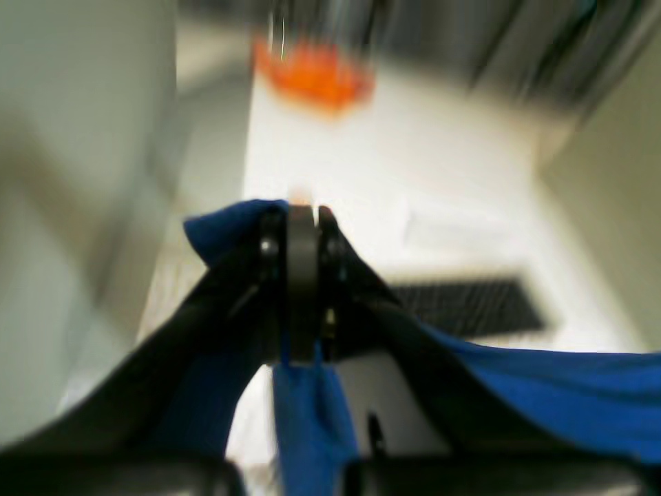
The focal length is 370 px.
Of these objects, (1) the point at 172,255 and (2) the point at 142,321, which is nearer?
(2) the point at 142,321

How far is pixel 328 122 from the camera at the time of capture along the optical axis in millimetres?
884

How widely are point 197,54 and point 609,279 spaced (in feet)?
3.316

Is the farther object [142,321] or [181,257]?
[181,257]

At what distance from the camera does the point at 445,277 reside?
635 mm

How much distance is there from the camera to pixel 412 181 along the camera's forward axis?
2.612 ft

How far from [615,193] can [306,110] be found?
0.654m

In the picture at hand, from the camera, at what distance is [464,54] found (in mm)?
1094

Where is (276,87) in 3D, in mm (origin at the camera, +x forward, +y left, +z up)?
(941, 139, 407)

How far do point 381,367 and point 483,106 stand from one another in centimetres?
119.4

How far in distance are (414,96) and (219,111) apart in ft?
1.825

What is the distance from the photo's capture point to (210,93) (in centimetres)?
85.0

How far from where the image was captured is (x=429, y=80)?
114.9 cm

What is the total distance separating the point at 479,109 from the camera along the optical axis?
1088 mm

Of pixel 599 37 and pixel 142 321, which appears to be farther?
pixel 599 37

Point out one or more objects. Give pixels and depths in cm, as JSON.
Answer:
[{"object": "blurred black keyboard", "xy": [468, 306], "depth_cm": 60.3}]

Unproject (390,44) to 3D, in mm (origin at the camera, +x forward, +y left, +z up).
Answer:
(1077, -164, 573)

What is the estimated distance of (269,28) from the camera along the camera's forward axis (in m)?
1.024
